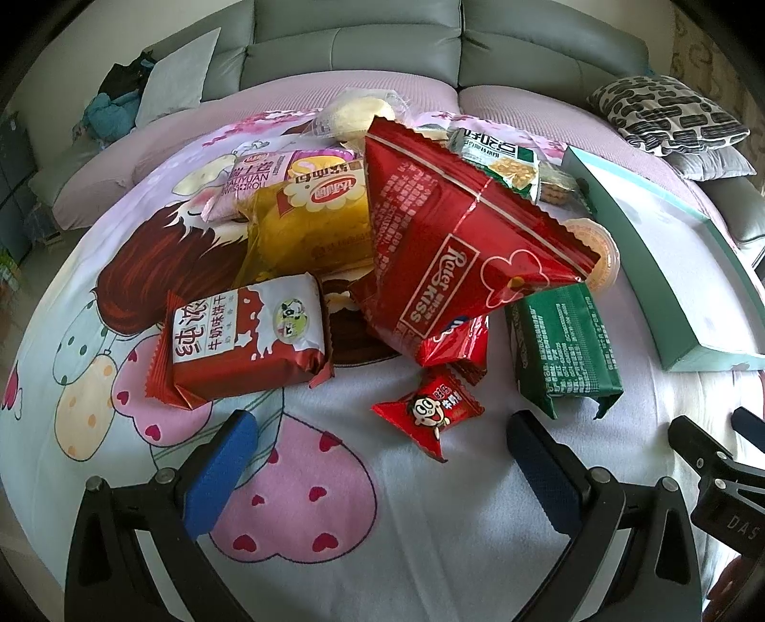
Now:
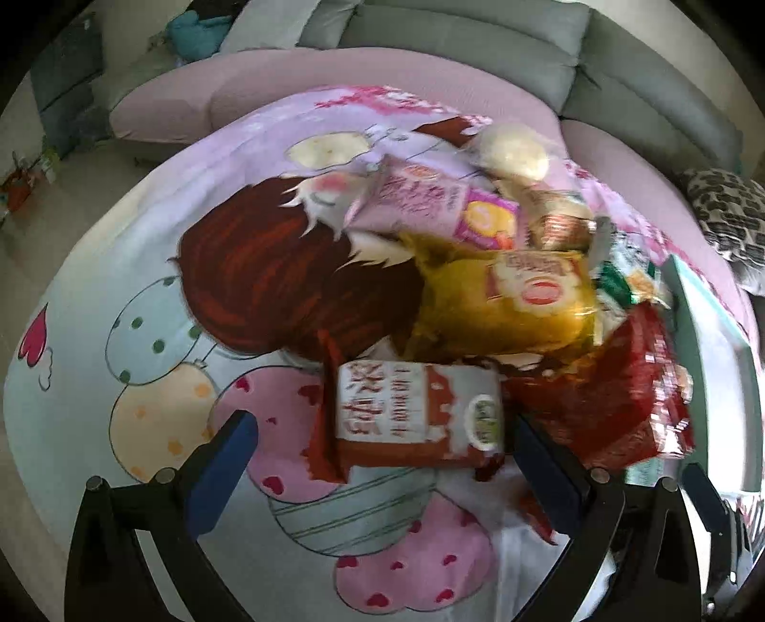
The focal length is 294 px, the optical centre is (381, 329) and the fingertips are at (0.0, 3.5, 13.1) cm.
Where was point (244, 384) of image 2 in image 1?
[133, 357]
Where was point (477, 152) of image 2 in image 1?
[323, 128]
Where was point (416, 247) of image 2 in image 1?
[249, 214]
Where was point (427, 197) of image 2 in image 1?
[258, 173]
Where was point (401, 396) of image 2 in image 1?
[218, 318]
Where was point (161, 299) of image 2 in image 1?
[86, 319]
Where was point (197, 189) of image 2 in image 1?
[111, 240]
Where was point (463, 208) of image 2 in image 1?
[287, 168]
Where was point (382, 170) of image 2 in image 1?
[231, 171]
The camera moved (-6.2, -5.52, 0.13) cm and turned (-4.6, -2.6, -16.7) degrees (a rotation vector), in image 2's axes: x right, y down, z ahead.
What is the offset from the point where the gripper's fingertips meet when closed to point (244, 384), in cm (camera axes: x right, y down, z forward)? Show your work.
Match in image 1: (133, 357)
Lens distortion: too large to triangulate
Depth ≈ 11.5 cm
Right of the camera ≈ -5.9 cm
Down from the camera ≈ 2.4 cm
Offset = (right, down, depth) − fingertips = (-5.9, 2.4, 11.5) − (0.0, 3.5, 13.1) = (-5.9, -1.1, -1.6) cm
Between the fingers? no
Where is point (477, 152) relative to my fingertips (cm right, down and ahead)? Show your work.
Match in image 1: (323, 128)
Lens distortion: too large to triangulate
Depth ≈ 19.3 cm
Right of the camera ≈ 7.6 cm
Down from the camera ≈ -13.9 cm
Offset = (right, down, depth) − fingertips = (7.6, -13.9, 19.3) − (0.0, 3.5, 13.1) = (7.6, -17.4, 6.2) cm
Between the fingers? no
